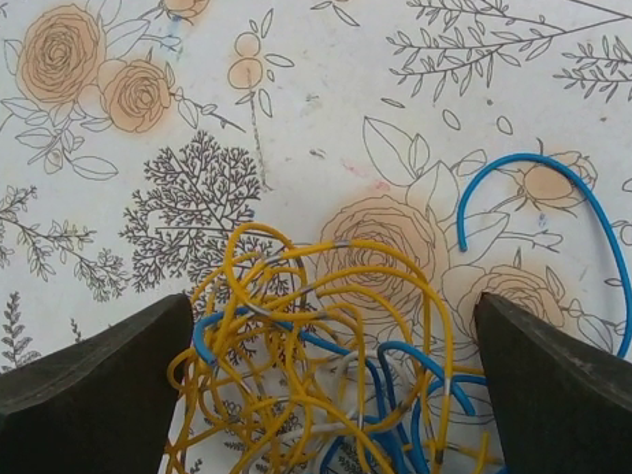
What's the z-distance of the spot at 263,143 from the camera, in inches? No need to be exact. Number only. 7
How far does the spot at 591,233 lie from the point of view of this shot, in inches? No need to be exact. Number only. 6
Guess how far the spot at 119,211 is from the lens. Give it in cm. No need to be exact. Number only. 19
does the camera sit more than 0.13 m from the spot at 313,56 yes
